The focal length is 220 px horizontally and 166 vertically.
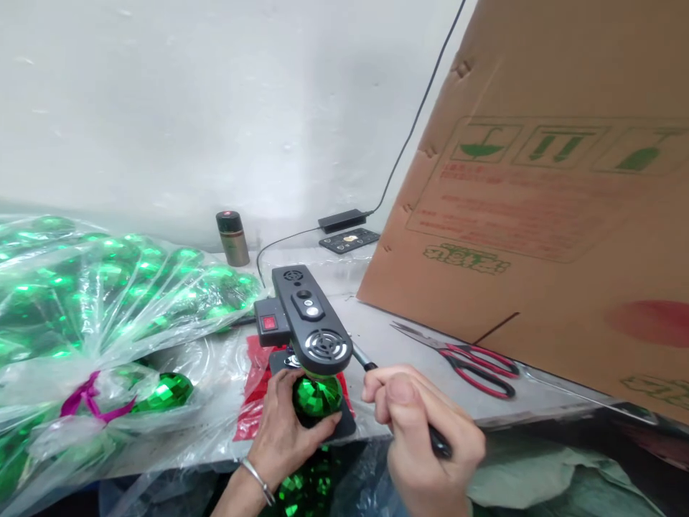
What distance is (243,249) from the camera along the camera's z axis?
1.953ft

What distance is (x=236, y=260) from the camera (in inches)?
23.36

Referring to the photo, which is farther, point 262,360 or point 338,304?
point 338,304

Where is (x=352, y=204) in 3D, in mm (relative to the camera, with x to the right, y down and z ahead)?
(20, -223, 724)

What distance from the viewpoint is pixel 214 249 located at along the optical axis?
2.257 ft

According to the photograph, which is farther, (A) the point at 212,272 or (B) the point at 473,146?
(A) the point at 212,272

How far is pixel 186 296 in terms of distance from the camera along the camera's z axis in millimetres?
316

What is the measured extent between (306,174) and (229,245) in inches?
13.09

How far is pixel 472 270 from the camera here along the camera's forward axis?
40.6 cm

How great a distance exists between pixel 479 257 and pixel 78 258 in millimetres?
630

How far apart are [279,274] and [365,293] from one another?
0.939 feet

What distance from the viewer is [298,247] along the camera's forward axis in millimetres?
528

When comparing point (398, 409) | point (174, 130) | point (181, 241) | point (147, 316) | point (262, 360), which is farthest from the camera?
point (181, 241)

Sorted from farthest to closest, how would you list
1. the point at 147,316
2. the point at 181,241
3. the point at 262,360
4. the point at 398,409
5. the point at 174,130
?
the point at 181,241
the point at 174,130
the point at 262,360
the point at 147,316
the point at 398,409

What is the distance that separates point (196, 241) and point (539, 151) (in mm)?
767

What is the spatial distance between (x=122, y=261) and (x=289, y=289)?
35.9 centimetres

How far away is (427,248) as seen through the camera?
16.02 inches

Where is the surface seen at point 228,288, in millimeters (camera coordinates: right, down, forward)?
(-211, 72, 377)

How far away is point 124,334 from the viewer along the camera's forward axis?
0.25m

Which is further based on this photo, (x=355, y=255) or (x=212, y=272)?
(x=355, y=255)

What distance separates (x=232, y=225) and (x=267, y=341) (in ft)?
1.43

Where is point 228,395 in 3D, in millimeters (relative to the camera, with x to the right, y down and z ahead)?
(-174, 276, 310)

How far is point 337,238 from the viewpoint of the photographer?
0.55 meters
